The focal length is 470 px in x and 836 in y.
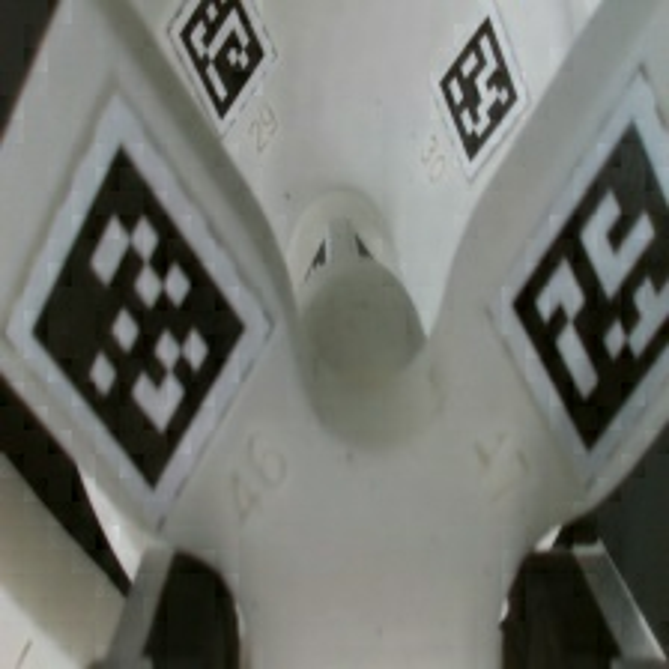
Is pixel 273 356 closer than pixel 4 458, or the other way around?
pixel 273 356

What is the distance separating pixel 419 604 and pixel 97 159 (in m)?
0.048

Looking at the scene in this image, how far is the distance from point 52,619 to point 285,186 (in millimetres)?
132

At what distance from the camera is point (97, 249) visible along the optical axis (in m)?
0.048

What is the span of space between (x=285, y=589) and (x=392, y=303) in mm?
41

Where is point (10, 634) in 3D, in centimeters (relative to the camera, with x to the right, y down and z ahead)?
(-11.8, 6.2, 16.9)

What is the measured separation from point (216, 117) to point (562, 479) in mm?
121

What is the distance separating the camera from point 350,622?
6.2 cm

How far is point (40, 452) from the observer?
0.617 ft

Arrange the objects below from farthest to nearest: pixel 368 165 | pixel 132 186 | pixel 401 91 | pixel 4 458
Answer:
pixel 4 458, pixel 401 91, pixel 368 165, pixel 132 186

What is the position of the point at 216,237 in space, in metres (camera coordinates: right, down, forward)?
(-0.013, -0.005, 0.048)

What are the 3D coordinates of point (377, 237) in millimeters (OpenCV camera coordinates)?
(11, -15, 134)

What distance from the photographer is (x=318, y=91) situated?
0.140 meters

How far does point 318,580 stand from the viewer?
2.36 inches

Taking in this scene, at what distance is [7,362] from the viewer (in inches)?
2.38

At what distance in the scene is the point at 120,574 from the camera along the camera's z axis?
0.666 feet

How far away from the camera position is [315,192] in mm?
137

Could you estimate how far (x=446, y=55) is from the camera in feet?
0.530

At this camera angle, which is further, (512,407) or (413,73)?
(413,73)

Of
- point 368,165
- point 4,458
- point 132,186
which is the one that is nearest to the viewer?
point 132,186

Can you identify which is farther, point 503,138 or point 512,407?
point 503,138

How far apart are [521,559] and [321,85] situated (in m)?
0.103
